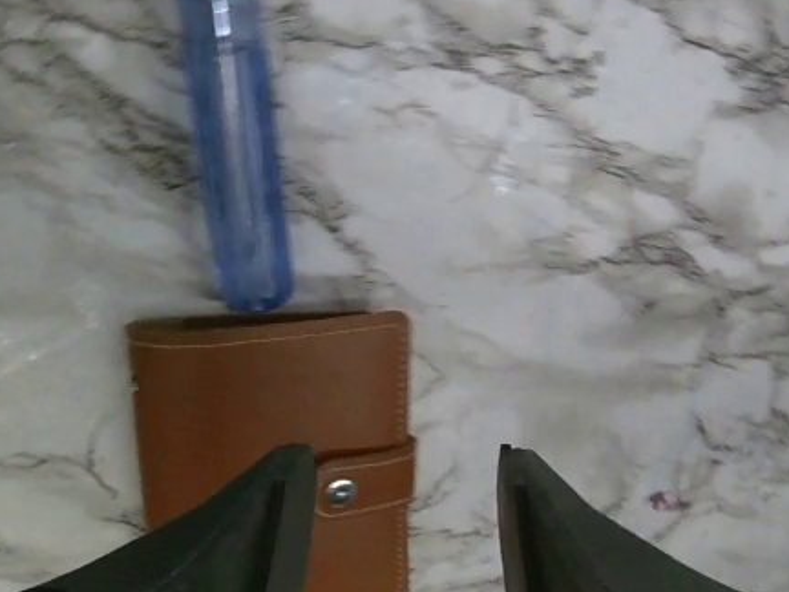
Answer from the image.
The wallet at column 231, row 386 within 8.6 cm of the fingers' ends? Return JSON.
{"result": true}
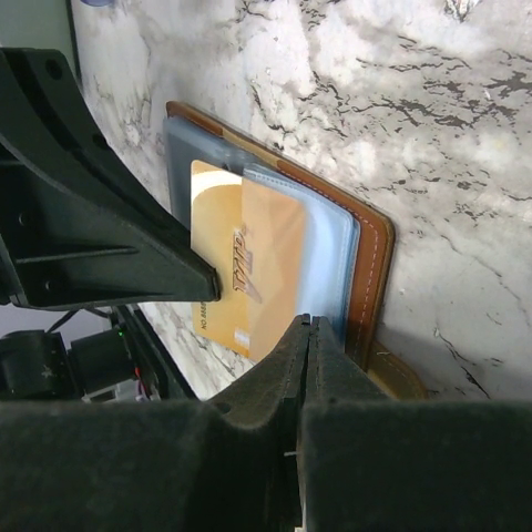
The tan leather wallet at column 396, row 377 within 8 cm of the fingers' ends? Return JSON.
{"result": true}
